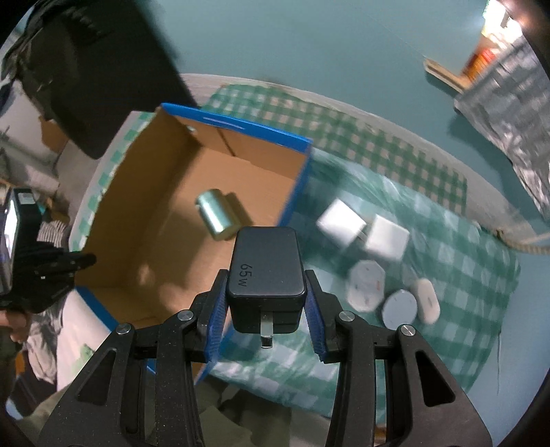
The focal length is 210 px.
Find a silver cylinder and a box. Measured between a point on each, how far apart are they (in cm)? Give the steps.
Silver cylinder: pixel (217, 214), depth ≈ 26.7 cm
Box: pixel (138, 213), depth ≈ 29.4 cm
Gap across the image ≈ 14.2 cm
Depth gap = 29.4 − 26.7 = 2.7 cm
Total distance = √(gap across the image² + depth gap²) = √(14.2² + 2.7²) = 14.5 cm
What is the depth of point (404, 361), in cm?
4.8
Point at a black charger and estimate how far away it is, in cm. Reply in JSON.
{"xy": [265, 268], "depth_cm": 10.3}
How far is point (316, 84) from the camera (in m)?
0.619
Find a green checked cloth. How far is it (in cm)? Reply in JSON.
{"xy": [430, 261], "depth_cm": 25.2}
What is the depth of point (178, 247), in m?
0.307
